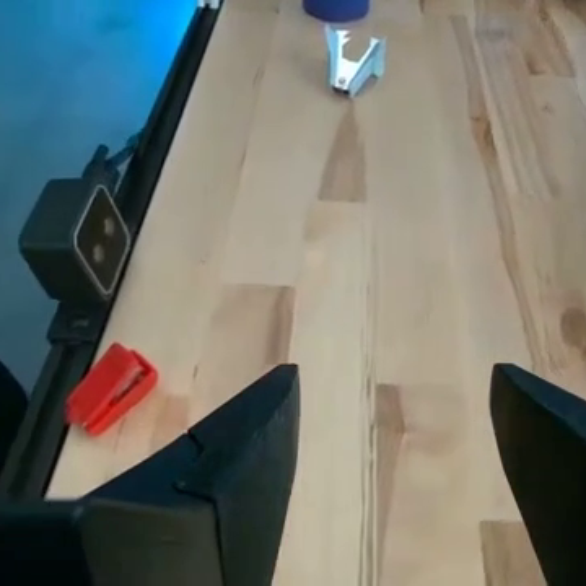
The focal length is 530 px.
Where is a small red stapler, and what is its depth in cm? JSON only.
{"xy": [114, 388], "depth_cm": 23.1}
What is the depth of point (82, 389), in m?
0.231
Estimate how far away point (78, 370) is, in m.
0.256
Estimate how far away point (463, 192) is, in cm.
35.1
